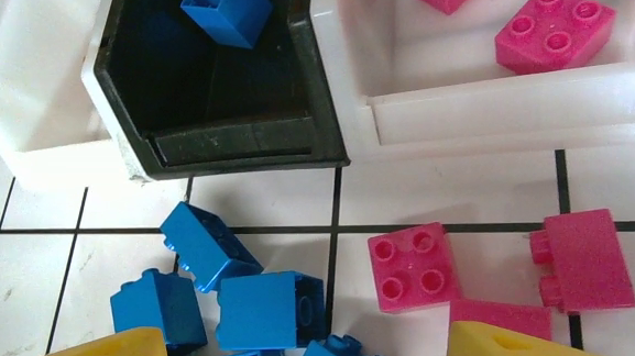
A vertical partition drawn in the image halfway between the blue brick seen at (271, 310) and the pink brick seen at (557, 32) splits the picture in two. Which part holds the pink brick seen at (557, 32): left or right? right
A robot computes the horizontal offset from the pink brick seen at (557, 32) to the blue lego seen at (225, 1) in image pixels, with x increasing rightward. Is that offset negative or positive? negative
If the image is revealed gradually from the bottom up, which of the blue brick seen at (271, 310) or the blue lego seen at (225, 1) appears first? the blue brick
